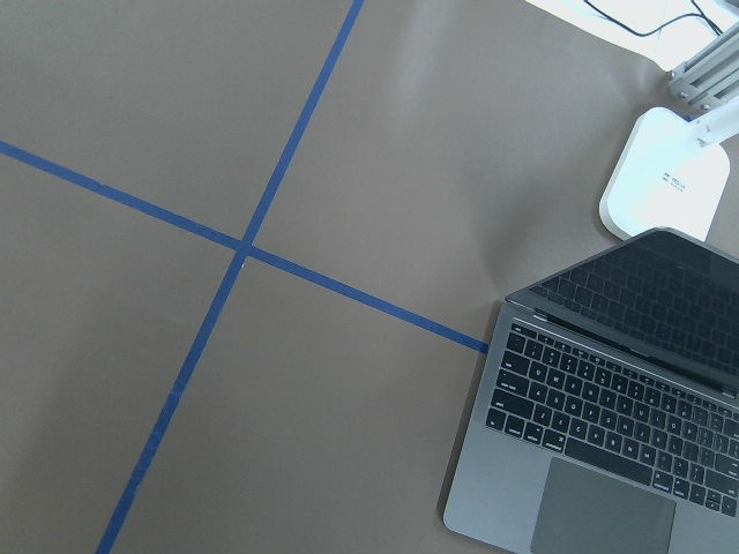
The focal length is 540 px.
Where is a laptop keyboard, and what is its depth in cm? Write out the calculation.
Location: (568, 401)
Endpoints: (605, 470), (641, 374)
Size in the image = √((641 - 605)² + (470 - 374)²) = 103 px
Real size ≈ 10.2 cm
Depth = focal length · real size / size in the image = 540 · 10.2 / 103 = 53.5 cm
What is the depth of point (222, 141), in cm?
50.1
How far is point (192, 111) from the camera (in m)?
0.502
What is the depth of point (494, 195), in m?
0.549
